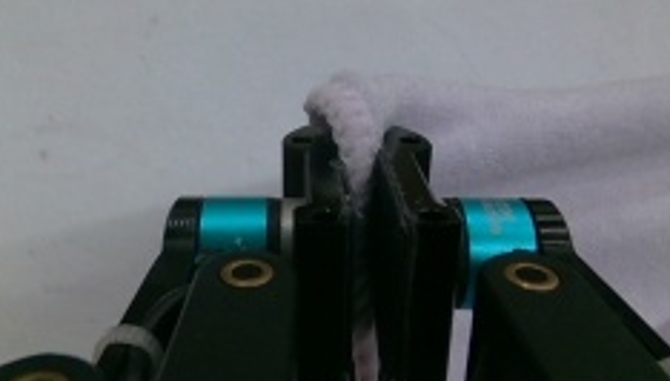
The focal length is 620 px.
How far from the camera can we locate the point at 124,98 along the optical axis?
183mm

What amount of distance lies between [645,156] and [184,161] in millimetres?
151

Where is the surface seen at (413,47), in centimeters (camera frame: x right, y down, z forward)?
(2.9, -5.4, 23.2)

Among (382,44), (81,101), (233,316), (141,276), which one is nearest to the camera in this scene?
(233,316)

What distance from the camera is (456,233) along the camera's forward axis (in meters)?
0.082

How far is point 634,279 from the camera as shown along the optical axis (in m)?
0.203

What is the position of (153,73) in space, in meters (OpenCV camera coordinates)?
(-0.058, -0.037, 0.191)

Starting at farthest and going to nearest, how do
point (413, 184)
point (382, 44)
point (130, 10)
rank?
1. point (382, 44)
2. point (130, 10)
3. point (413, 184)

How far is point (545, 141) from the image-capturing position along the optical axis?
0.191 metres

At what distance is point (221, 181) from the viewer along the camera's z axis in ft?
0.584

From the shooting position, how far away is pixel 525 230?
8.5cm

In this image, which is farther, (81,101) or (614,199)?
(614,199)

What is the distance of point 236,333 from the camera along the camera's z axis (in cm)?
6.2

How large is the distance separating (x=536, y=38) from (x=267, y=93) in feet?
0.399

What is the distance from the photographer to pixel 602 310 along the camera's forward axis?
0.068m

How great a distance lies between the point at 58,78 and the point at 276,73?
0.069m

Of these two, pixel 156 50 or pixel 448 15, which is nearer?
pixel 156 50

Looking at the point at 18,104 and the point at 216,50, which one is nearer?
the point at 18,104

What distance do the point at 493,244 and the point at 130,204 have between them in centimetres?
11.2

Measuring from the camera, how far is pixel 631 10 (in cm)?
28.6

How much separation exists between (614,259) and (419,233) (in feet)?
0.473

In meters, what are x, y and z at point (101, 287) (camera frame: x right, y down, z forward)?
(-0.058, 0.024, 0.153)

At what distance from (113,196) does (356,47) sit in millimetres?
104
